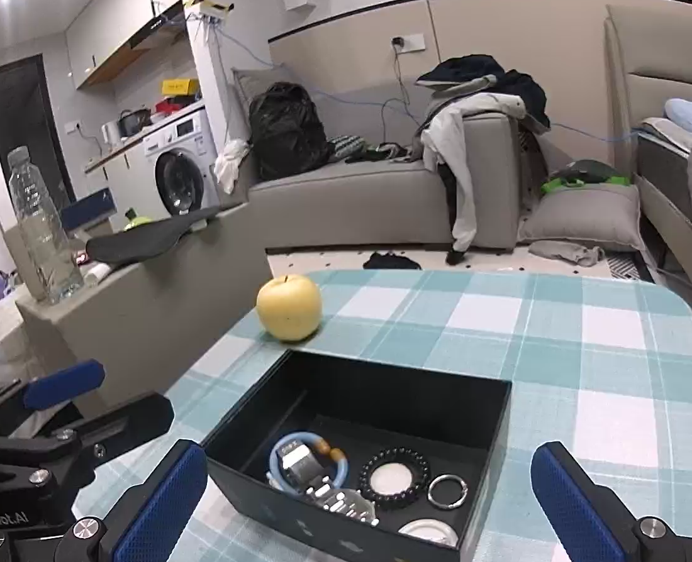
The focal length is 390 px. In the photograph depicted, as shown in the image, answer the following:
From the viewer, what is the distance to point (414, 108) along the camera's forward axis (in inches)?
67.25

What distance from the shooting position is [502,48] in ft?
5.072

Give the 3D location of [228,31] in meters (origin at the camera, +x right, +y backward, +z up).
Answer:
(-0.665, -1.768, 1.408)

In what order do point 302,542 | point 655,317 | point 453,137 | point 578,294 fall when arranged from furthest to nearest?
point 453,137
point 578,294
point 655,317
point 302,542

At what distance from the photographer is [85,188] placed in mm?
2816

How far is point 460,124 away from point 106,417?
1.293 m

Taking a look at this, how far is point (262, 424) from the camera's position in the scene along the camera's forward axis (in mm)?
271

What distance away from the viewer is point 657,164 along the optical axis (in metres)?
1.021

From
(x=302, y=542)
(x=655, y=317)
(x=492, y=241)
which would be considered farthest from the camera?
(x=492, y=241)

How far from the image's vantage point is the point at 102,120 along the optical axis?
111.15 inches

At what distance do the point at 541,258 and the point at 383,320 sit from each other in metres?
1.063

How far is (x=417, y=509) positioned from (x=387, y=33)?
2.141 meters

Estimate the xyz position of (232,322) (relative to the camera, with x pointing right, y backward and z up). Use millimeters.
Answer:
(-173, -571, -61)

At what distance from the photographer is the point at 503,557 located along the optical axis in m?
0.173

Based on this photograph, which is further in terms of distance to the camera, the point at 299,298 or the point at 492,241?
the point at 492,241

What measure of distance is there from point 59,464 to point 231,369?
339mm

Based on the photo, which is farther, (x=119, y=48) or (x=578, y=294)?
(x=119, y=48)

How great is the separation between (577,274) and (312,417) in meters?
1.146

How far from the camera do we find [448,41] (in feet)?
5.438

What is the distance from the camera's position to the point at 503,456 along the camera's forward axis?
227 millimetres

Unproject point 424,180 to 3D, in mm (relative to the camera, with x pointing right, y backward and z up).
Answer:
(273, -1322, 359)

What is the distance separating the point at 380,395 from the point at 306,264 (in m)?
1.388

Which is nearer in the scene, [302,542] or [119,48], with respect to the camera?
[302,542]
